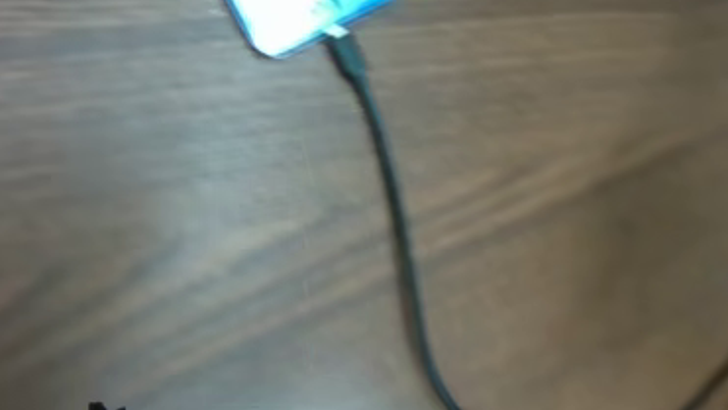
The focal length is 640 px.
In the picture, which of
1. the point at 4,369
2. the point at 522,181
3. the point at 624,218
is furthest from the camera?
the point at 624,218

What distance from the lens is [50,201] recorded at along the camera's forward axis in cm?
26.9

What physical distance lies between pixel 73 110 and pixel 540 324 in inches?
9.90

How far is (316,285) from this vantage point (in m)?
0.305

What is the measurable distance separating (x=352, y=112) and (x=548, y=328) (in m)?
0.163

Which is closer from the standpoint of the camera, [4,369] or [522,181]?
[4,369]

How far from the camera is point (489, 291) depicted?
336 millimetres

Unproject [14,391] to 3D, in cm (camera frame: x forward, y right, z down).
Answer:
(26.6, -13.9, 7.5)

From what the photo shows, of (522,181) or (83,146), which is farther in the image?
(522,181)

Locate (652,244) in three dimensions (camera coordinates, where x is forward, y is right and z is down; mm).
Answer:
(374, 177, 24)

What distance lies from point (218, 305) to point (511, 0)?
0.215 m

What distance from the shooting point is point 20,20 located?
265 mm

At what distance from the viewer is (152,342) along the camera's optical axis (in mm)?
282

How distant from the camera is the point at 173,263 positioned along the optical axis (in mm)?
285

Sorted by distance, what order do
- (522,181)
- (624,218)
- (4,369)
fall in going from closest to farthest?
(4,369), (522,181), (624,218)

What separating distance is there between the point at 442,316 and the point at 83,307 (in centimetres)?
16.6

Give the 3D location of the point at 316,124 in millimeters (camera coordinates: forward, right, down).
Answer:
(304, -21, -37)

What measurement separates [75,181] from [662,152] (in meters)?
0.317

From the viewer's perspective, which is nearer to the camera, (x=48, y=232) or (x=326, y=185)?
(x=48, y=232)

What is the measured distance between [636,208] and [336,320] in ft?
0.637

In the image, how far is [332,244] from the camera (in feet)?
1.009

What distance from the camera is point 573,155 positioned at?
0.353 m

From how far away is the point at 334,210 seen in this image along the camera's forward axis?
12.11 inches
